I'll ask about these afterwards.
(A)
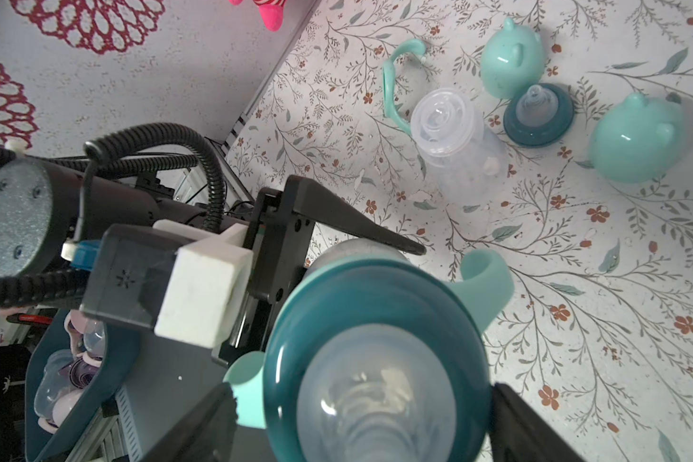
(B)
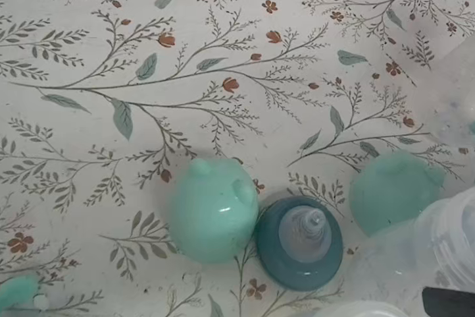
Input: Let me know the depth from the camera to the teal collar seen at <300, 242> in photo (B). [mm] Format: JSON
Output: {"value_mm": 307}
